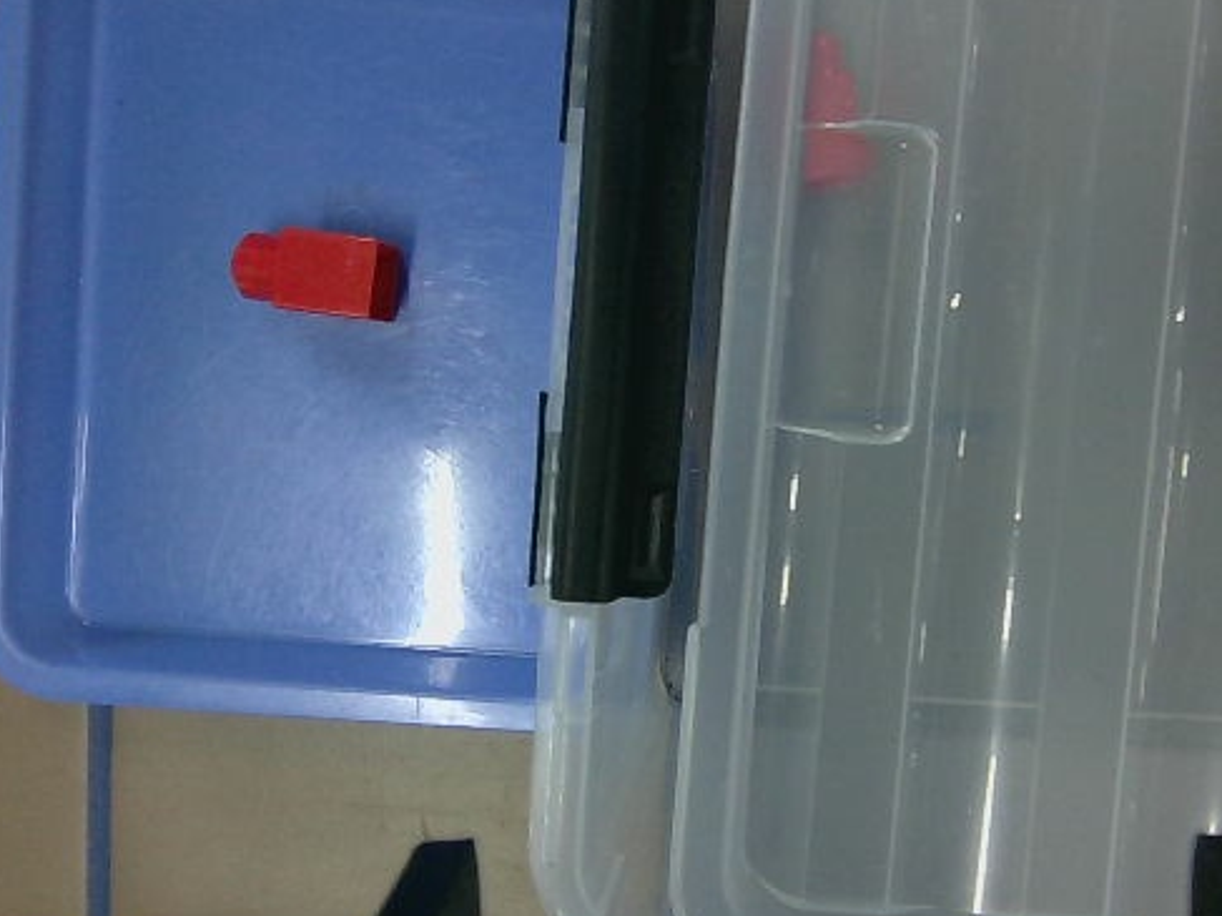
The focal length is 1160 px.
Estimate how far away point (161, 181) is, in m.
0.470
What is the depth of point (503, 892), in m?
0.490
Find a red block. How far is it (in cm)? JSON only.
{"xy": [297, 269], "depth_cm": 44.3}
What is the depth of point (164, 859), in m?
0.484
